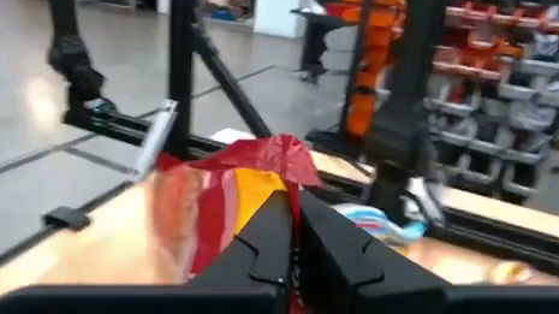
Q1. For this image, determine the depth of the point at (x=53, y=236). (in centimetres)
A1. 45.9

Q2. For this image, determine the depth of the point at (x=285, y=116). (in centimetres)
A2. 325.8

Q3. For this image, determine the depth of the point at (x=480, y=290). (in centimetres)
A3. 3.6

